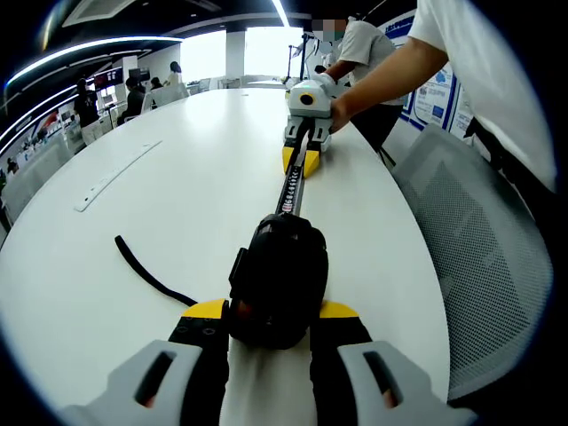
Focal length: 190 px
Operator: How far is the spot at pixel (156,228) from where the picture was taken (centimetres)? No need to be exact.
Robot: Estimated at 20cm.
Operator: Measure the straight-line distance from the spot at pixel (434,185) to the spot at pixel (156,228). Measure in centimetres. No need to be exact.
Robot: Around 43cm, point to point.
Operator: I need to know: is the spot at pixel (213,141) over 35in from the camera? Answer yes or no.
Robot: No
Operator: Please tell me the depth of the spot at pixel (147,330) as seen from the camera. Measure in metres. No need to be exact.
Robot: I'd estimate 0.11m.
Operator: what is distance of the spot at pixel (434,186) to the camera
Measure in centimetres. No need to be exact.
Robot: I'd say 24cm.
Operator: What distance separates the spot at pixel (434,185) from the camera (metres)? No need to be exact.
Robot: That's 0.24m.
